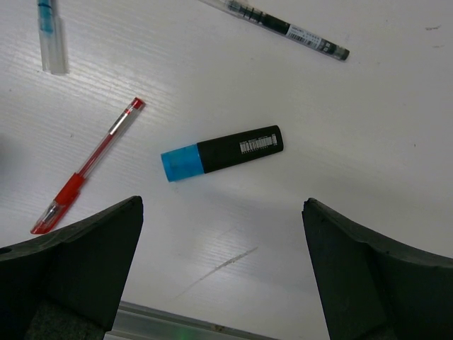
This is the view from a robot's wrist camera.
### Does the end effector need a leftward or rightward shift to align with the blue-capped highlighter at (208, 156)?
Left

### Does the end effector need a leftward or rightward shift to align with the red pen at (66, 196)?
Left

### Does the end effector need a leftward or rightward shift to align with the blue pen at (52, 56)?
Left

